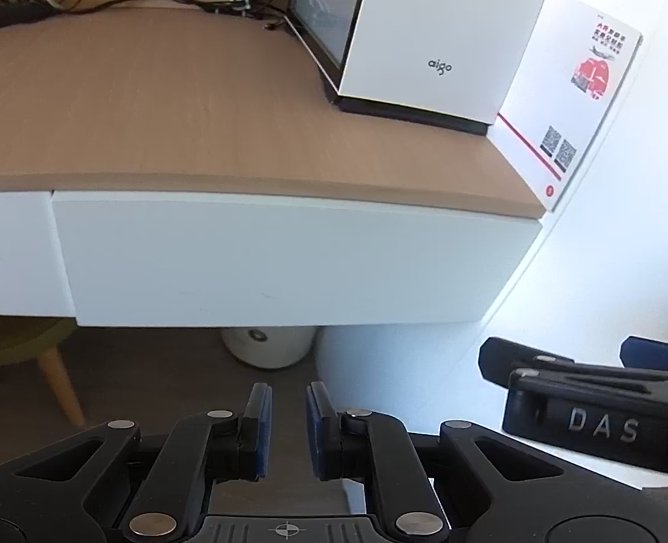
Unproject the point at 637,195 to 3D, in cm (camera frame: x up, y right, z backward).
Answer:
(6.4, 25.7, -31.0)

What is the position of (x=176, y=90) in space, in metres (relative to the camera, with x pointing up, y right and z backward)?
(0.190, -0.159, -0.419)

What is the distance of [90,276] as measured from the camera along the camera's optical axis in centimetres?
35.8

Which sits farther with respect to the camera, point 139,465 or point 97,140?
point 97,140

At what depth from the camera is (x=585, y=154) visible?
36.2cm

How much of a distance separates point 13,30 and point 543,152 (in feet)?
2.543

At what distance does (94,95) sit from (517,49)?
0.451 m

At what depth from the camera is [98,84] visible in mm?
397

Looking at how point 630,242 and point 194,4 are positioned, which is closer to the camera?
point 630,242

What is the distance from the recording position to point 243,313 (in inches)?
17.10

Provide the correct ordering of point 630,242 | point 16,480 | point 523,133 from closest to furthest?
point 16,480 → point 630,242 → point 523,133

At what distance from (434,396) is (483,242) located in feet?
0.899

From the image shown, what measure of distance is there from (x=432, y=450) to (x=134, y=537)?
63 mm

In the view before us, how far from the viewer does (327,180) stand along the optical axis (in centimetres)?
35.2

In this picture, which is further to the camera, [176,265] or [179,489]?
[176,265]

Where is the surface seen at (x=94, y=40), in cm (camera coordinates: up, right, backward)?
(32.8, -32.4, -49.8)

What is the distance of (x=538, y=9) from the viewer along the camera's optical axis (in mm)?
386

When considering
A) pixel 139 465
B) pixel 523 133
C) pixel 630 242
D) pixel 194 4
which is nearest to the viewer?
pixel 139 465

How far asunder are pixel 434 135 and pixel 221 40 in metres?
0.338

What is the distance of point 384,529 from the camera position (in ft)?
0.195

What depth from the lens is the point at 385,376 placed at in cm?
75.6

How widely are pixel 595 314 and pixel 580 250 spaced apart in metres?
0.062

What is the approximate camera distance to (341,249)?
0.399 m
